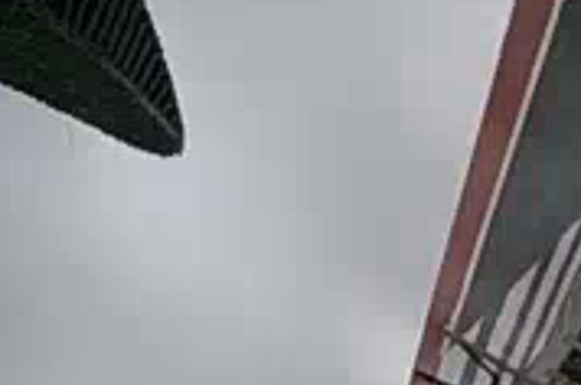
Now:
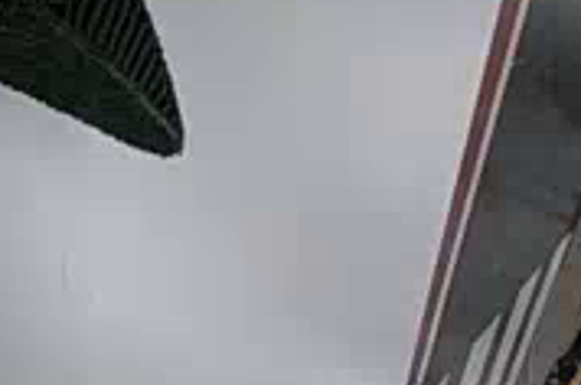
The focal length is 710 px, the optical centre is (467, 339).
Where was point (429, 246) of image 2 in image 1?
[458, 157]
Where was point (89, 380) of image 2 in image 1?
[98, 243]
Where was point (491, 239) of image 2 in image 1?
[533, 182]
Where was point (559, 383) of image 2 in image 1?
out of view
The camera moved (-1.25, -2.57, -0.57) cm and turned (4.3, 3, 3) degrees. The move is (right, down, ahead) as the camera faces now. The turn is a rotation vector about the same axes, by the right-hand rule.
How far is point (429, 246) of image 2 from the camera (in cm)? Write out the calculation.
Match in image 1: (458, 157)
Lens distortion: small
Corrected for the turn = (458, 157) rotated by (-4.3, -3, -3) degrees = (413, 214)
Shift in y = 214 − 246 = -32 px
Pixels from centre = 214 − 339 = -125 px
Depth = (focal length × move down − pixels from centre × move ahead) / shift = (710 × (-2.57) − (-125) × (-0.57)) / (-32) = (-1824.7 − 71.25) / (-32) = -1895.95 / (-32) = 59.2 cm
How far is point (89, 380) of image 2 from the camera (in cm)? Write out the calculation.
Match in image 1: (98, 243)
Lens distortion: small
Corrected for the turn = (98, 243) rotated by (-4.3, -3, -3) degrees = (49, 316)
Shift in y = 316 − 380 = -64 px
Pixels from centre = 316 − 339 = -23 px
Depth = (focal length × move down − pixels from centre × move ahead) / shift = (710 × (-2.57) − (-23) × (-0.57)) / (-64) = (-1824.7 − 13.11) / (-64) = -1837.81 / (-64) = 28.7 cm
